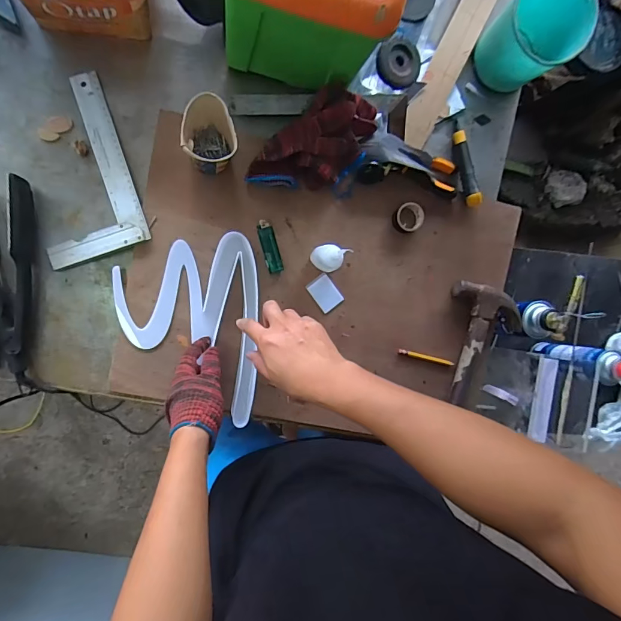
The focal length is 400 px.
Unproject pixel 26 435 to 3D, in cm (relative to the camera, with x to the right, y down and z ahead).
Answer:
(-92.1, 40.5, 115.0)

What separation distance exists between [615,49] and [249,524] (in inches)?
59.31

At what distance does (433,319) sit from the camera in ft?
2.225

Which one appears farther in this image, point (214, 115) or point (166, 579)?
point (214, 115)

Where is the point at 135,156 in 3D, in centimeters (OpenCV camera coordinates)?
(-26.4, -22.6, 57.7)

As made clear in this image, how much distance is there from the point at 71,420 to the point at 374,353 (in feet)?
3.519

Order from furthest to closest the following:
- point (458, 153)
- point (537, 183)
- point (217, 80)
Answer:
point (537, 183), point (458, 153), point (217, 80)

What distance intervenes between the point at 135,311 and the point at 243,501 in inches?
12.23

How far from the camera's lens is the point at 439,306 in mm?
682

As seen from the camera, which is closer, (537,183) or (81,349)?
(81,349)

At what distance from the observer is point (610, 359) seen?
0.798 metres

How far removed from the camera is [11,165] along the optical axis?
0.539 m

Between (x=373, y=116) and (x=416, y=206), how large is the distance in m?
0.149

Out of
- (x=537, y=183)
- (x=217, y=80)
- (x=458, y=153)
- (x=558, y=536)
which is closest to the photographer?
(x=558, y=536)

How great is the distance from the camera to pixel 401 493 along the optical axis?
442mm

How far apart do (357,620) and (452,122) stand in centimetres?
70.3

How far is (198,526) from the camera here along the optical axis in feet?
1.256

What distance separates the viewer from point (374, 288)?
0.655 m

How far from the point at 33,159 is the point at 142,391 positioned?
372 mm

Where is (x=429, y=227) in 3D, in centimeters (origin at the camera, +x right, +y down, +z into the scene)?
(18.4, -12.9, 67.4)

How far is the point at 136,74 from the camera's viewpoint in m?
0.594

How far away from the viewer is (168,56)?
2.014ft

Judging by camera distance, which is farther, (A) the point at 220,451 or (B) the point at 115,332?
(A) the point at 220,451
